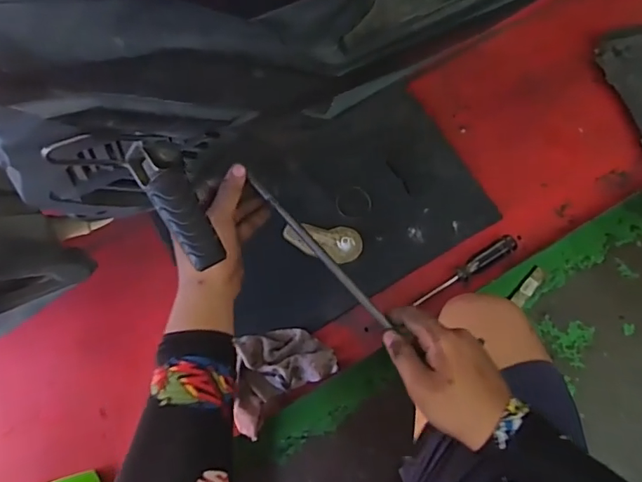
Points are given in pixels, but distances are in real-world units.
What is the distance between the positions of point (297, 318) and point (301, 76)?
394 millimetres

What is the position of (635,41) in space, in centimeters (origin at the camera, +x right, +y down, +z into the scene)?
(53.4, -33.8, 84.7)

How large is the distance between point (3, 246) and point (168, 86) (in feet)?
0.784

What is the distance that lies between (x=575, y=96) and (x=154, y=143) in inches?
27.25

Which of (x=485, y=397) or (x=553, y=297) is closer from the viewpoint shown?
(x=485, y=397)

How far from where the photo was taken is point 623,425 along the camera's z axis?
0.857 meters

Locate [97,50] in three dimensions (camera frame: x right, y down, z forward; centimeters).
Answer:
(-13.8, -11.7, 30.8)

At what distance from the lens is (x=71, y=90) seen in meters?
0.316

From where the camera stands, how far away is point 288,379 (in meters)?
0.706

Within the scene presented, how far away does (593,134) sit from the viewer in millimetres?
810

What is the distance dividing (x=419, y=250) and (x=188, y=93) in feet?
1.581

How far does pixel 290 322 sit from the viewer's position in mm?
735

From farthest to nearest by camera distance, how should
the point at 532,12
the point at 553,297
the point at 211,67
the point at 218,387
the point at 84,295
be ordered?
the point at 553,297 → the point at 532,12 → the point at 84,295 → the point at 218,387 → the point at 211,67

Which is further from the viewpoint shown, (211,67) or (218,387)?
(218,387)

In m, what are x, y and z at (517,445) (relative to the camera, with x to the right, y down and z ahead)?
(0.159, 0.165, 0.403)

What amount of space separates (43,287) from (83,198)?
0.319 feet

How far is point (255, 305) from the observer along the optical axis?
2.400 ft

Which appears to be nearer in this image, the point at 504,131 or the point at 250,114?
the point at 250,114

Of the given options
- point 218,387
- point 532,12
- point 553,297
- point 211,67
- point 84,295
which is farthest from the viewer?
point 553,297

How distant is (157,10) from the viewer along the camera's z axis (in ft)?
1.046

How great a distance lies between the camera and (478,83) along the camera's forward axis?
32.07 inches

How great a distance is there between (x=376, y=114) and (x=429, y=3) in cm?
29.5

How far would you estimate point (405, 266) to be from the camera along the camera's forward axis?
755 millimetres
